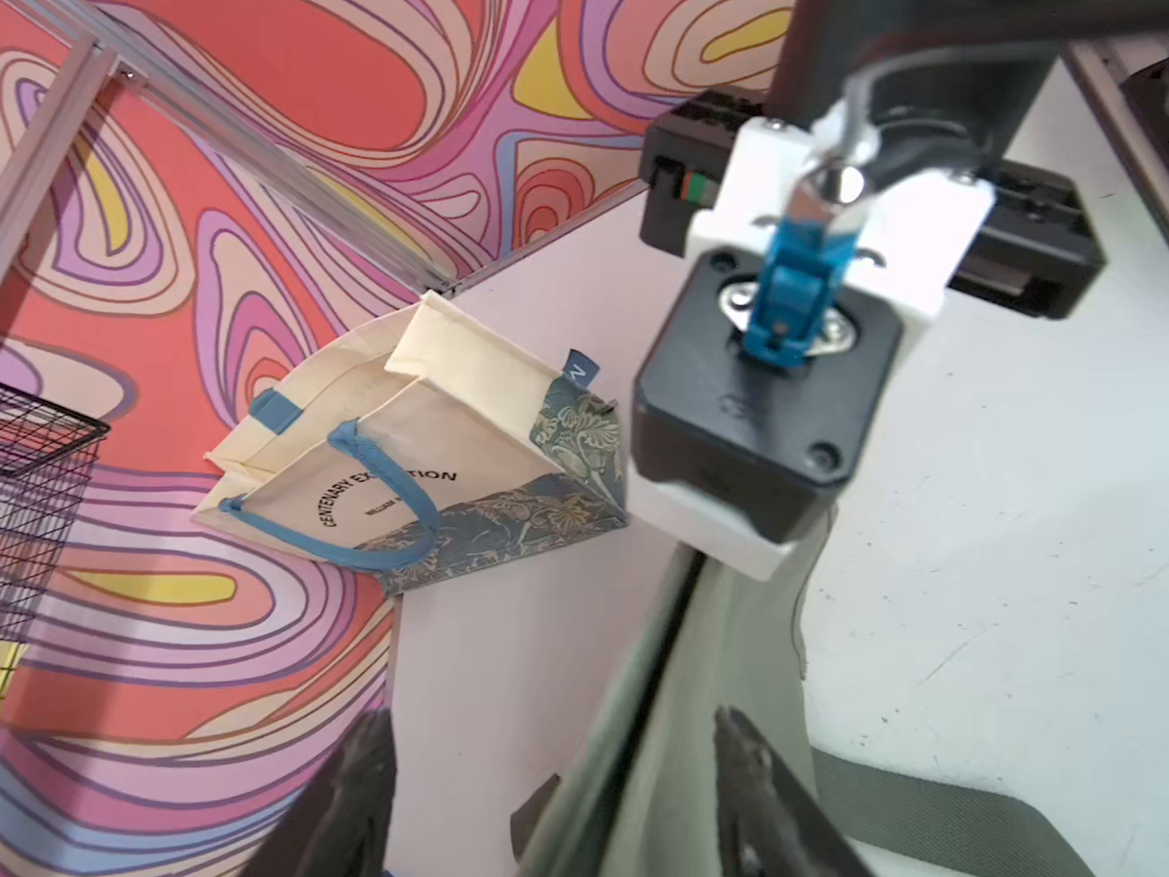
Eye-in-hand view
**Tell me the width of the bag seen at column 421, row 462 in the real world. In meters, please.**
0.376 m

